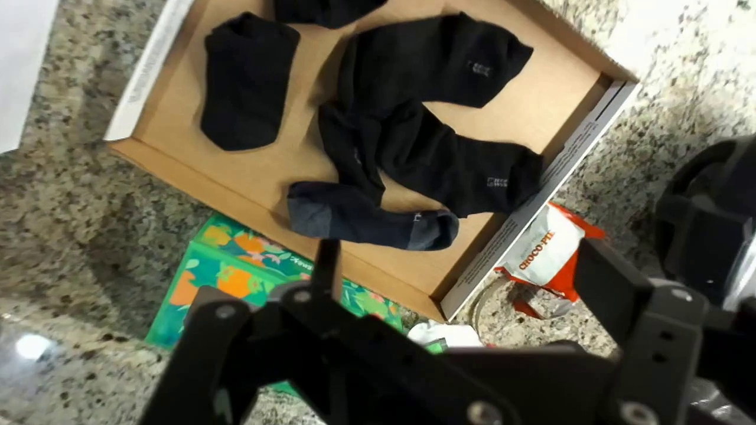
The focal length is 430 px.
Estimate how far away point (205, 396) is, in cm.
8.1
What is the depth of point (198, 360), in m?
0.091
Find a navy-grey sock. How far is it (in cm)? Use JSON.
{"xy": [372, 215], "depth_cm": 46.9}
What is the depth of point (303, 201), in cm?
46.2
